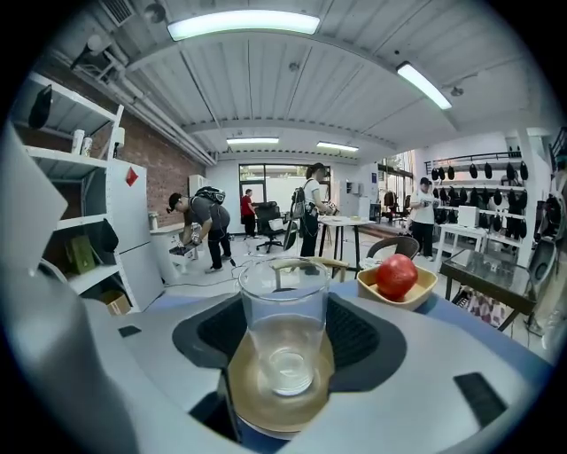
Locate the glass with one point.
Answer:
[283, 332]

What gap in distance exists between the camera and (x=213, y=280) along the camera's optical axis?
5.569 ft

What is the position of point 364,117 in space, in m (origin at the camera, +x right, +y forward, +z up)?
(1.683, 2.134, 2.382)

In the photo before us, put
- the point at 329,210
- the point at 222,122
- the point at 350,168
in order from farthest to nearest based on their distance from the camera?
the point at 350,168 → the point at 222,122 → the point at 329,210

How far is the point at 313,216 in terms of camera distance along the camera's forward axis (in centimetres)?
159.2

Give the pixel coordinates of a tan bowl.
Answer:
[258, 410]

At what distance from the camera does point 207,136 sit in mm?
2790

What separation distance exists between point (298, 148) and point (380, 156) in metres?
2.905

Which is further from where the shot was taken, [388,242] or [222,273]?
[222,273]

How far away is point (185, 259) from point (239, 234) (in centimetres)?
286.0

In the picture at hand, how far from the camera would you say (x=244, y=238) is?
13.291 ft

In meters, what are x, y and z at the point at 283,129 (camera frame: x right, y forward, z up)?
(-0.068, 2.586, 2.194)

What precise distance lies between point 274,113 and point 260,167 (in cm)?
232.1

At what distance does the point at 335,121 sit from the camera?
243.7cm

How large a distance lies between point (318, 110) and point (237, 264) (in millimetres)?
3340

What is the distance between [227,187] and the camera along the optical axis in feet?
13.992

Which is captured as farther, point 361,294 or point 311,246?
point 311,246

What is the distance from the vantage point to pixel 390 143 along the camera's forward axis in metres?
3.004

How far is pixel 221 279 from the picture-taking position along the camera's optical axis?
1.737m
